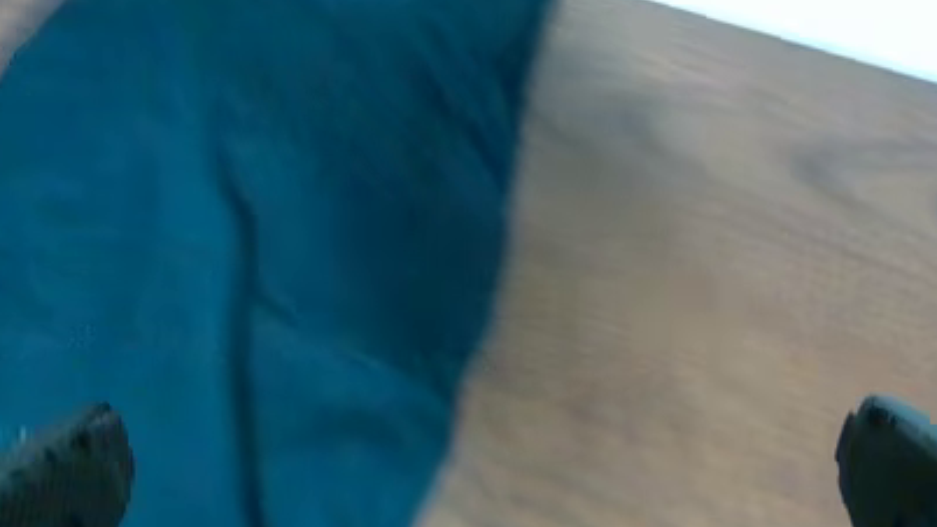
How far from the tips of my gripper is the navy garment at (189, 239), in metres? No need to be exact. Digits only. 0.26
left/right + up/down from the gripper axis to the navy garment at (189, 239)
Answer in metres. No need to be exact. 0.13 left / 0.09 down
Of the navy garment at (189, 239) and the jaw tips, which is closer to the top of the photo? the navy garment at (189, 239)
